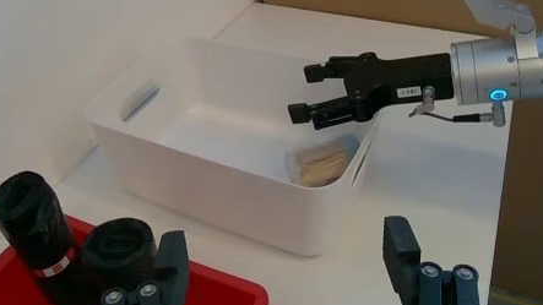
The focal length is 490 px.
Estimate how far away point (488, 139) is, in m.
0.613
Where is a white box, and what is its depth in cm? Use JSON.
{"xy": [194, 128], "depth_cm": 66.4}
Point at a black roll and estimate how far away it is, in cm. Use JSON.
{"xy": [25, 210], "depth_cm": 35.3}
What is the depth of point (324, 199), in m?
0.419
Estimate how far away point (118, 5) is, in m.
0.639
